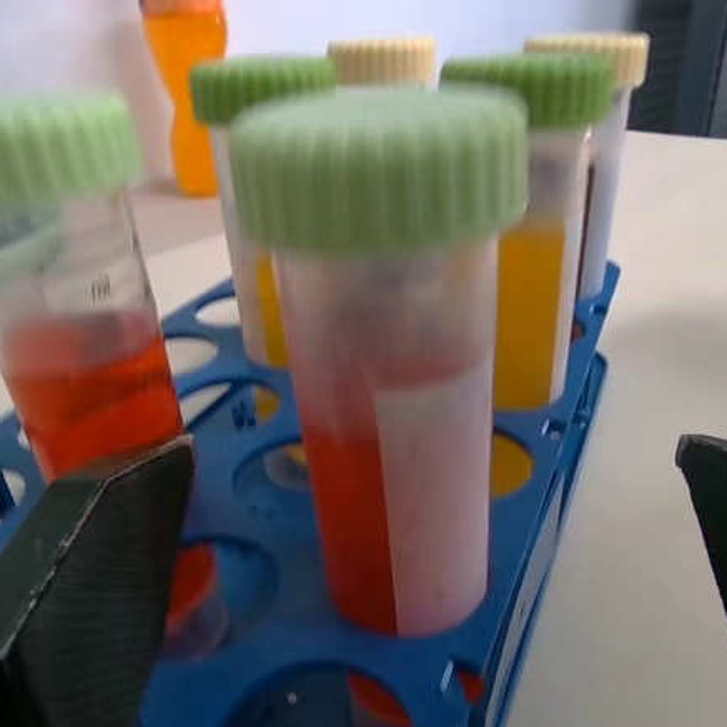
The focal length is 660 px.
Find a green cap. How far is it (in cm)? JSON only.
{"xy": [373, 170], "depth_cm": 6.5}
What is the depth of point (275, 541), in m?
0.12
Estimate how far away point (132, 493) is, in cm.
7.9
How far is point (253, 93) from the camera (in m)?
0.14
